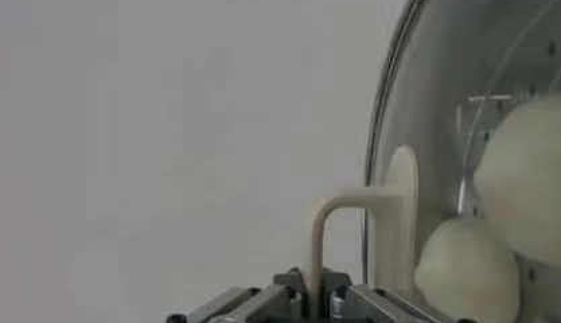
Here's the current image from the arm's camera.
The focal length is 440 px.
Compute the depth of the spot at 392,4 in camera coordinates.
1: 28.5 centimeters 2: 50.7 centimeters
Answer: 2
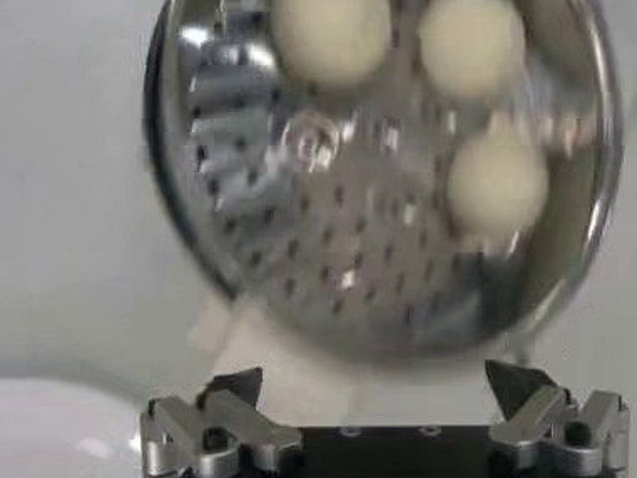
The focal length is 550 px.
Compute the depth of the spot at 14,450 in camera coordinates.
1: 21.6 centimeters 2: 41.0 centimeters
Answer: 2
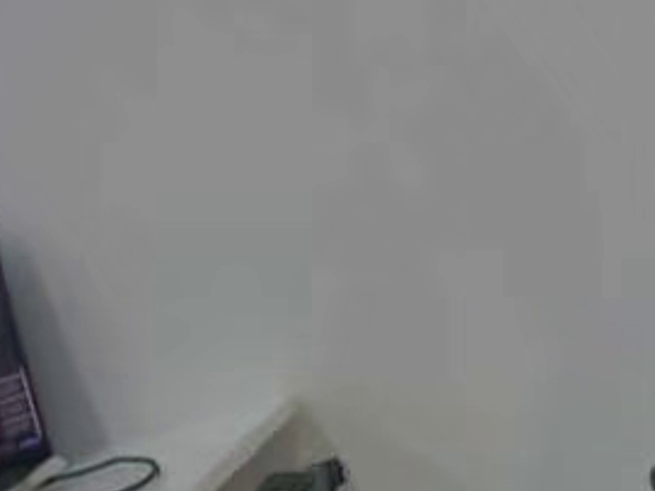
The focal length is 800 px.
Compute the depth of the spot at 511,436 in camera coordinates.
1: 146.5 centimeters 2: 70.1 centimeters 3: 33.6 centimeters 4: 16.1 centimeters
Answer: 2
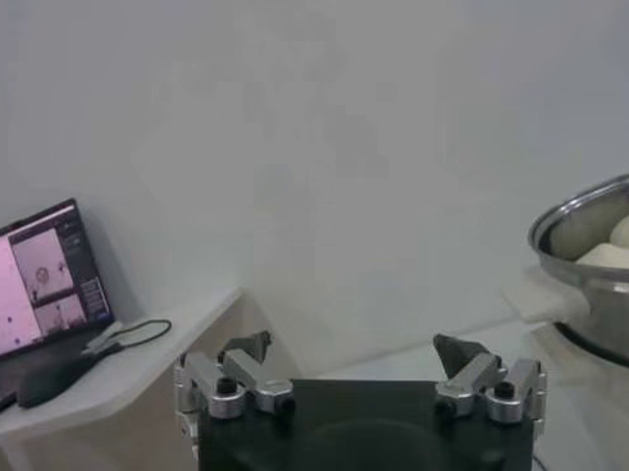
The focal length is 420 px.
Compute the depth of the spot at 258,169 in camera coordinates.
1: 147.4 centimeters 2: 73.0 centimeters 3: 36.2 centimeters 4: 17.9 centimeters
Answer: 2
